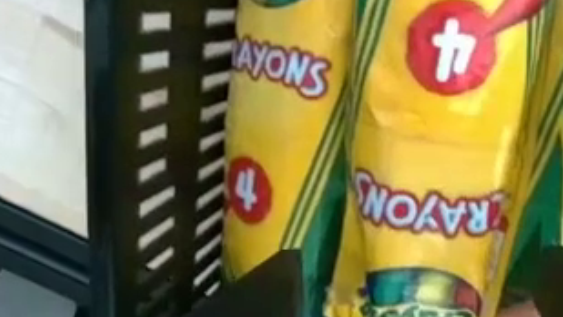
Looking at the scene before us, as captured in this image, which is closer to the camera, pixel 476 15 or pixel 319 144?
pixel 476 15

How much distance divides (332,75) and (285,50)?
0.036ft

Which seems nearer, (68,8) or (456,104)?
(456,104)

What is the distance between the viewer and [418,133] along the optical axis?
0.386ft

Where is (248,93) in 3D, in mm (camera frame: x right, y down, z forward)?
(-6, -14, 131)

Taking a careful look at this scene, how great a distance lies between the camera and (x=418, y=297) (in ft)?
0.430

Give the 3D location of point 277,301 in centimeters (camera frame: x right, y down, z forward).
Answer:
(0.0, 2.0, 8.5)

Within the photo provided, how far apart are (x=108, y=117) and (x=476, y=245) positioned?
0.079 metres

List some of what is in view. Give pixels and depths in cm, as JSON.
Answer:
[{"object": "black bin", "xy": [146, 75], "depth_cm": 12.0}]

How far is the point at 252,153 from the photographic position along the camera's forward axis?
0.441 ft

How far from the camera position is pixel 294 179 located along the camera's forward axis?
132mm

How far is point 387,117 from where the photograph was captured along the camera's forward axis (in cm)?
11.7

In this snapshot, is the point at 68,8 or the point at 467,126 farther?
the point at 68,8

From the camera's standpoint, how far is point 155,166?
0.421ft

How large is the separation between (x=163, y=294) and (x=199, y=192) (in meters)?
0.025

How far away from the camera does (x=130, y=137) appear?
12.0cm

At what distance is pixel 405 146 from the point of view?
119 millimetres
